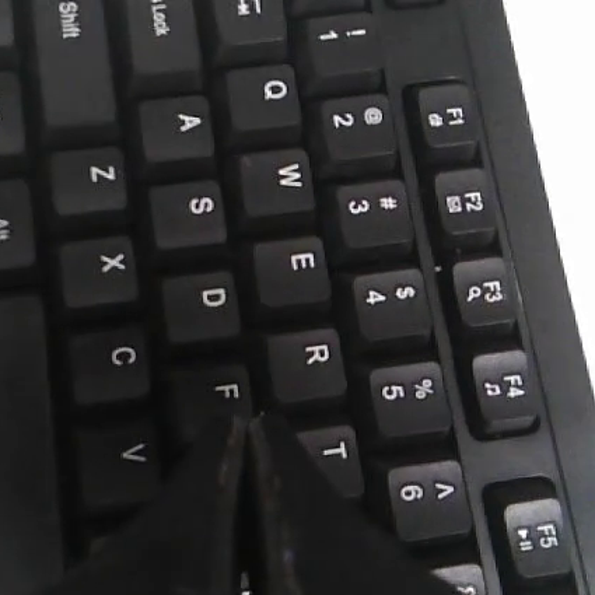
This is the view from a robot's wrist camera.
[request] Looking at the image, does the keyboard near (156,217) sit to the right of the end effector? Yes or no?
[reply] No.
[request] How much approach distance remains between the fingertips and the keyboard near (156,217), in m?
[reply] Roughly 0.04 metres.
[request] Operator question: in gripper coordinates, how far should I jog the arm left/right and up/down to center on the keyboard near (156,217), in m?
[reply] 0.02 metres left / 0.04 metres up.
